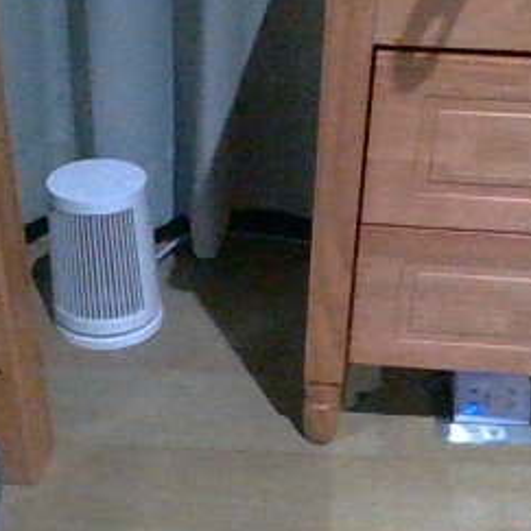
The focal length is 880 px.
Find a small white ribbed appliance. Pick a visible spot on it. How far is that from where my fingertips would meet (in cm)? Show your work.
Where the fingertips would meet: at (341, 471), depth ~ 10.2 cm
Small white ribbed appliance: at (108, 307), depth ~ 98.3 cm
Forward = object depth - fingertip depth = 98.3 - 10.2 = 88.1 cm
Right of the fingertips ~ -18.6 cm
Down from the fingertips ~ 0.1 cm
Total distance = sqrt(forward**2 + right**2 + down**2) = sqrt(88.1**2 + (-18.6)**2 + 0.1**2) = 90.0 cm
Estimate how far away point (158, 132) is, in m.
1.063
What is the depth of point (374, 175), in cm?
72.1
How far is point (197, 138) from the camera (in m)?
1.063
